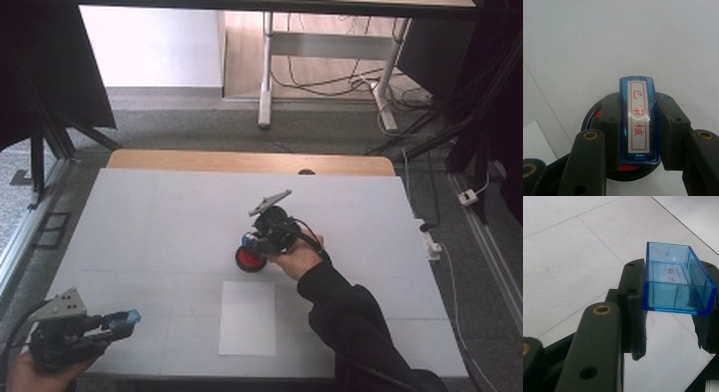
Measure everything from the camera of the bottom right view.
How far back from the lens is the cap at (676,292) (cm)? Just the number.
8.9

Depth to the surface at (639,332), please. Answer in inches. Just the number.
3.5

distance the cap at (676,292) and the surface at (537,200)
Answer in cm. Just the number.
21.8

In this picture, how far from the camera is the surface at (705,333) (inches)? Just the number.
3.6

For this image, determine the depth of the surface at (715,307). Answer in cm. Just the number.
8.6

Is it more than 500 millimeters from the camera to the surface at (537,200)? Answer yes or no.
no

